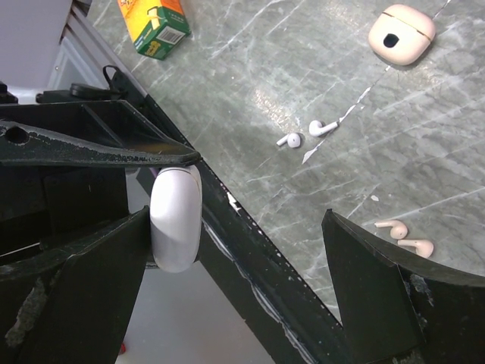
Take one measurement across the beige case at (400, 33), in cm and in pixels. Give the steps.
Physical size ~ 5.1 cm
Endpoints: (378, 19), (424, 49)
Apparent size = sqrt((424 - 378)**2 + (49 - 19)**2) = 55 px
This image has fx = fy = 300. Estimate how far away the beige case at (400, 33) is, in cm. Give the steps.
Depth = focal length * physical size / apparent size = 300 * 5.1 / 55 = 27.8 cm
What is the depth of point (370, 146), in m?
0.32
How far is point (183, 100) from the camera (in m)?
0.45
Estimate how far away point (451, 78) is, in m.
0.27
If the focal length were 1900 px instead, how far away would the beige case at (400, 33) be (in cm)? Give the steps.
Depth = focal length * physical size / apparent size = 1900 * 5.1 / 55 = 176.2 cm
